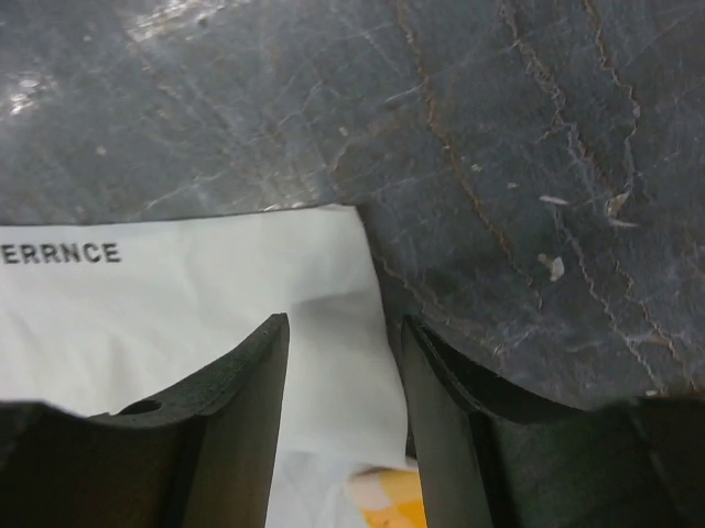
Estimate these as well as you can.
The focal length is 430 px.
1. Point (153, 263) is it farther from camera than point (695, 194)? Format: JSON
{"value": true}
2. i need the depth for point (554, 267)
Answer in inches. Roughly is fine. Format: JSON
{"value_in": 5}
3. Tell me: point (564, 120) or point (128, 177), which is nearer the camera? Format: JSON
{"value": "point (564, 120)"}
4. Estimate depth: point (668, 349). Answer in inches. Roughly is fine. Format: JSON
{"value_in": 6}
5. How far away does point (549, 221) sit from the point where this was shot (inches)? Roughly is fine. Format: JSON
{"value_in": 5}
6. I'd like to know the distance between point (153, 263) and point (549, 221). Answer in inches. Roughly is fine. Format: JSON
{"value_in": 5}
7. Estimate the real-world distance between point (695, 194) and point (668, 349). Answer in inches. Roughly is fine. Format: JSON
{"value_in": 2}
